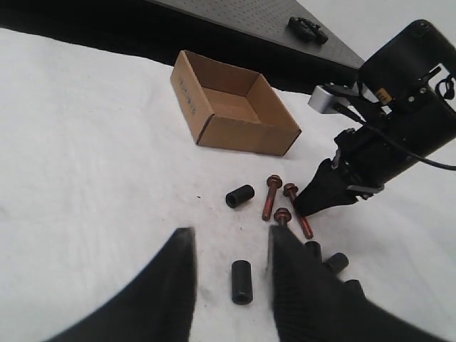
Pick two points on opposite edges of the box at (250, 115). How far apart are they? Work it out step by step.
Physical span ≈ 18.7 cm
Opposite edges: (174, 92), (300, 131)
Span in the image = √((300 - 174)² + (131 - 92)²) = 132 px
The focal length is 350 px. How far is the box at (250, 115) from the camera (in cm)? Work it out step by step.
Depth = focal length × physical span / span in the image = 350 × 18.7 / 132 = 49.6 cm
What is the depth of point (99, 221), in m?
0.296
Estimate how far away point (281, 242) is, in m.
0.102
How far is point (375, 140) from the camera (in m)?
0.333
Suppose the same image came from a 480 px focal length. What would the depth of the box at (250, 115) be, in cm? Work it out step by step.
Depth = focal length × physical span / span in the image = 480 × 18.7 / 132 = 68.0 cm
